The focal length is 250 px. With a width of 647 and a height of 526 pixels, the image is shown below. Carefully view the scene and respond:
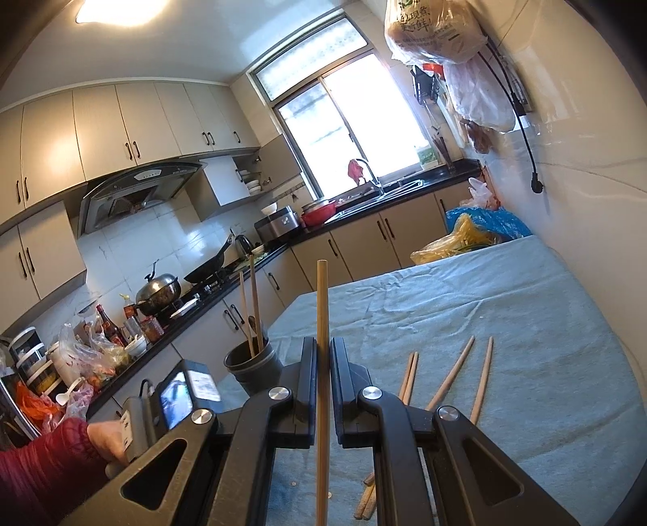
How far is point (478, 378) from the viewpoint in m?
0.234

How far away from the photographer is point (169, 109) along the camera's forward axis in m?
1.286

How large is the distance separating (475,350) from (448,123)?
5.593 ft

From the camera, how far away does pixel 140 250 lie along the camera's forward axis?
136.9cm

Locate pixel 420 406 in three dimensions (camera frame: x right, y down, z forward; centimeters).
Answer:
(12.0, 14.9, 24.7)

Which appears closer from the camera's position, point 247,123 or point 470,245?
point 470,245

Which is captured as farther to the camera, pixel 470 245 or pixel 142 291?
pixel 142 291

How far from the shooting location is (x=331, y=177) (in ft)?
7.121

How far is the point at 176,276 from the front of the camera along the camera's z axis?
157.4 centimetres

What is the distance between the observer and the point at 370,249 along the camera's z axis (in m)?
1.623

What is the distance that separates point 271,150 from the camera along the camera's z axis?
2108 mm

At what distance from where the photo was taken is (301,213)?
226.8cm

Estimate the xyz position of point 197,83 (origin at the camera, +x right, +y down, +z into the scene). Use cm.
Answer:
(-110.4, -179.3, 153.2)

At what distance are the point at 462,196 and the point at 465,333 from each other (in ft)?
4.028

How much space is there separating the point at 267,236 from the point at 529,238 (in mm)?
1708

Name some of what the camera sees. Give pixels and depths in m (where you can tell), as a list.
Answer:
- towel (505, 323): 0.278 m
- holder (253, 366): 0.328 m
- range hood (137, 189): 1.069 m
- single chopstick (322, 307)
- wok (210, 268): 1.462 m
- bright window (347, 121)

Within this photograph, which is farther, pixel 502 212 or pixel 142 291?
pixel 142 291

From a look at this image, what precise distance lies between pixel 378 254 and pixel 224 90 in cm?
220.2
